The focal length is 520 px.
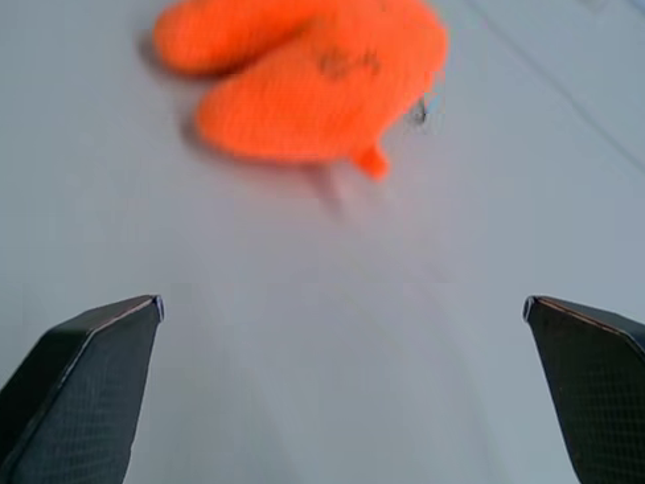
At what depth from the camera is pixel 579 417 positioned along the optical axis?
84 millimetres

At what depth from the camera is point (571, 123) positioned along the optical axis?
38.7 centimetres

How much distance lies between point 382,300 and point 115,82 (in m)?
0.13

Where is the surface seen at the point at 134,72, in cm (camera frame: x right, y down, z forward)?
(-7.4, -6.7, 20.5)

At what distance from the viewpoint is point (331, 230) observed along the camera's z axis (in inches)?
8.38

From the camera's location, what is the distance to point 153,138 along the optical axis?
0.630ft

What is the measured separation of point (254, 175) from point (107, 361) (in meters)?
0.14

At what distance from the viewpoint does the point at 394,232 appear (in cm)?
23.0

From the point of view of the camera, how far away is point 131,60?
0.679 feet

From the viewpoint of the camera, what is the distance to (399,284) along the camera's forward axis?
0.21 meters

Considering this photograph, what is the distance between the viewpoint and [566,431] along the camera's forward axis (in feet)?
0.29

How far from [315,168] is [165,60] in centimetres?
7.3

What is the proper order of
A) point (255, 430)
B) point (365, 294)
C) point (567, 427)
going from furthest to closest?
point (365, 294), point (255, 430), point (567, 427)

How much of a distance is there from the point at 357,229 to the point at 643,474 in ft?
0.52

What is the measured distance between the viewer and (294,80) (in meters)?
0.19

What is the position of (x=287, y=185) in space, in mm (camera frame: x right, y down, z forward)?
(-14, -23, 212)

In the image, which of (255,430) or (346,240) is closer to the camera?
(255,430)

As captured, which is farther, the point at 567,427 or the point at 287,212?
the point at 287,212

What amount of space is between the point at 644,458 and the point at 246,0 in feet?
0.64

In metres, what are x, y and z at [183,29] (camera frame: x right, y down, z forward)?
(-0.054, -0.082, 0.202)

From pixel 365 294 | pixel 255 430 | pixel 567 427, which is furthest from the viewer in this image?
pixel 365 294

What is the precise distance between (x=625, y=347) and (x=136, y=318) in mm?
76

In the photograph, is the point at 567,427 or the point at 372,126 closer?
the point at 567,427
